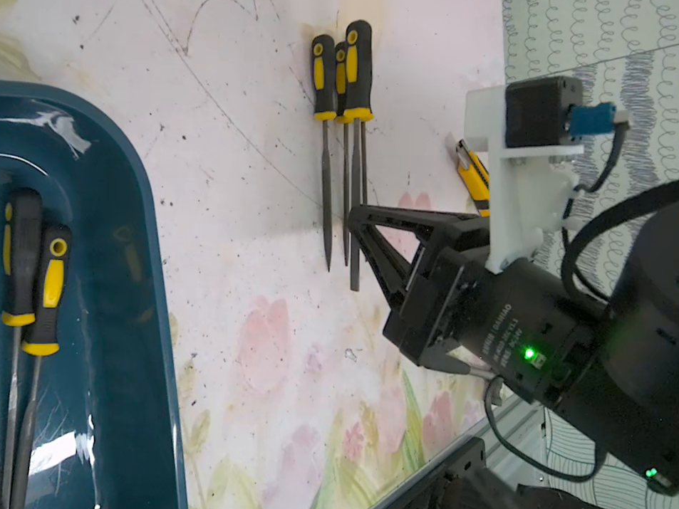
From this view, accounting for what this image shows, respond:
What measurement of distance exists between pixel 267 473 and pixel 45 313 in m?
0.21

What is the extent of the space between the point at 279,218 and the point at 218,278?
0.07 metres

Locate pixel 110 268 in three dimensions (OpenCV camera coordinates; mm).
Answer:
(-116, 7, 225)

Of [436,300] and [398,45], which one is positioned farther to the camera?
[398,45]

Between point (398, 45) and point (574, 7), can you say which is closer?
point (398, 45)

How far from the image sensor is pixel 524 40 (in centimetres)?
74.7

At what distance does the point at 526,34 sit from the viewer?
744 mm

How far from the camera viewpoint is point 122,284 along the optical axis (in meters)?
0.22

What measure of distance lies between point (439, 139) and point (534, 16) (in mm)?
312

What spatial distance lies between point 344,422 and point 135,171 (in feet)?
0.99

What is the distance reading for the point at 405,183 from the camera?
499 millimetres

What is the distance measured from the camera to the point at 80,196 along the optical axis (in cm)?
22.6

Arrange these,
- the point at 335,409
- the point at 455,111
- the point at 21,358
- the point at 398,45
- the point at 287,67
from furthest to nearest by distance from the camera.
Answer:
the point at 455,111 → the point at 398,45 → the point at 335,409 → the point at 287,67 → the point at 21,358

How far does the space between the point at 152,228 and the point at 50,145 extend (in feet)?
0.23

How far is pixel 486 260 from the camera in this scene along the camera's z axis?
0.28 meters

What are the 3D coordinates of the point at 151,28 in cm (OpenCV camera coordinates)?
(-11.4, -13.0, 27.0)

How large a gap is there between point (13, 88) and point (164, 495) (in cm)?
18.5

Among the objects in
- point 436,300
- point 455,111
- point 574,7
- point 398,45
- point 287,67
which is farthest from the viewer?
point 574,7

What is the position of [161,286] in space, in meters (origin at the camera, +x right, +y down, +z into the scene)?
(-0.082, 0.014, 0.209)

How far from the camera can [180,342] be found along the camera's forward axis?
29.4 centimetres

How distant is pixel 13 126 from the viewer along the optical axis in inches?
7.68

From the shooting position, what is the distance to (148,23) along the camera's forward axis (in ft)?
0.88

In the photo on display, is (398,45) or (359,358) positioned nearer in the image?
(359,358)
